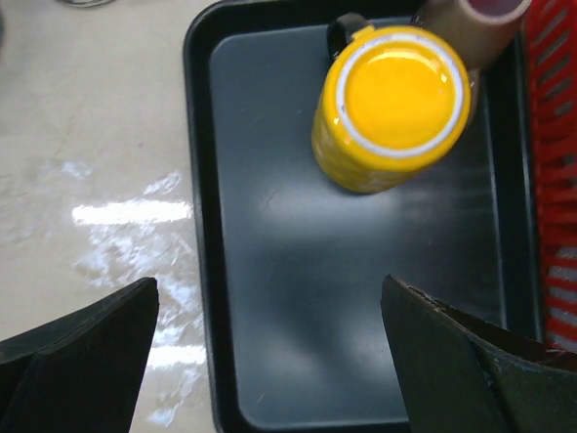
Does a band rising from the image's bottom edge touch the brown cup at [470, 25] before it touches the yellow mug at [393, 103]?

No

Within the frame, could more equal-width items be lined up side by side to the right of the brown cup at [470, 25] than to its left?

No

